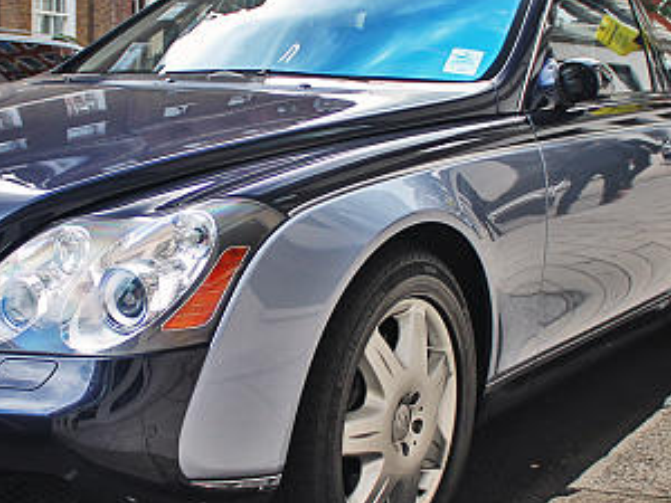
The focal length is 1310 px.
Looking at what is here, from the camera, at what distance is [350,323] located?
274cm

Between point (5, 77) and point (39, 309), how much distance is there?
9822 millimetres

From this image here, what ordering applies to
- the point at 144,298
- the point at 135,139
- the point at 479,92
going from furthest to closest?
the point at 479,92
the point at 135,139
the point at 144,298

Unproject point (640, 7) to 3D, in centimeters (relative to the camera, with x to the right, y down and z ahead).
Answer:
(116, -93, 500)

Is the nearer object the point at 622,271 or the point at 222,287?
the point at 222,287

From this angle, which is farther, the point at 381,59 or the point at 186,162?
the point at 381,59

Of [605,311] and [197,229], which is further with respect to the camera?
[605,311]

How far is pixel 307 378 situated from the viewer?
2680 millimetres

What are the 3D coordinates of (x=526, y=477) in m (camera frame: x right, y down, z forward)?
(0.57, 0.67, 3.96)

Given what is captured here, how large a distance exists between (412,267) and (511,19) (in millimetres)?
1269

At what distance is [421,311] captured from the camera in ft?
9.92

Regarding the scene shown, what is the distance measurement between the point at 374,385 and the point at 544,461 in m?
1.44

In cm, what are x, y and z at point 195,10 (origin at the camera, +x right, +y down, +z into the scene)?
(-48, -84, 450)

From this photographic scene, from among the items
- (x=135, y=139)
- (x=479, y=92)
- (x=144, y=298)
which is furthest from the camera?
(x=479, y=92)

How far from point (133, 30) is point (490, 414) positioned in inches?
81.2

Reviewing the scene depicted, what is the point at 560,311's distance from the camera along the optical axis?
374cm

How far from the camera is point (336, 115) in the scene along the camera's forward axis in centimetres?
318

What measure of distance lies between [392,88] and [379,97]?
0.58 feet

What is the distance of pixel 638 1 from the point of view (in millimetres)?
5010

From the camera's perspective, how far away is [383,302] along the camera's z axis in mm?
2845

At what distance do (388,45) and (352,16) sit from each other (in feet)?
0.76

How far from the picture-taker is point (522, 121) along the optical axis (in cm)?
368

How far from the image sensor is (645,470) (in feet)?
11.4
